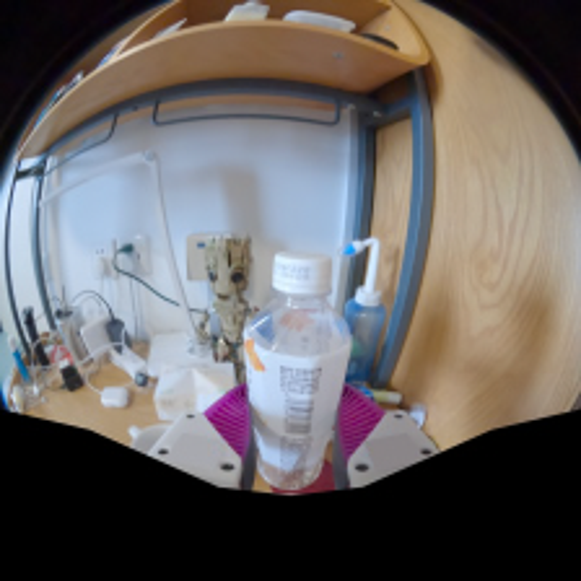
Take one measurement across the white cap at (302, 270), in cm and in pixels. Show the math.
Physical size ≈ 1.6 cm
Opposite edges: (302, 255), (302, 294)
Apparent size = 294 − 255 = 39 px
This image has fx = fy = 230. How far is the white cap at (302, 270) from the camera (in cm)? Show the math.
Depth = focal length × physical size ÷ apparent size = 230 × 1.6 ÷ 39 = 9.4 cm
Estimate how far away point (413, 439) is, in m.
0.066
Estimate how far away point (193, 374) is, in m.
0.277
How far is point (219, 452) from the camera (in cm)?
6.6
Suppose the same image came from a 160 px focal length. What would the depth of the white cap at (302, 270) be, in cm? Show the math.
Depth = focal length × physical size ÷ apparent size = 160 × 1.6 ÷ 39 = 6.6 cm
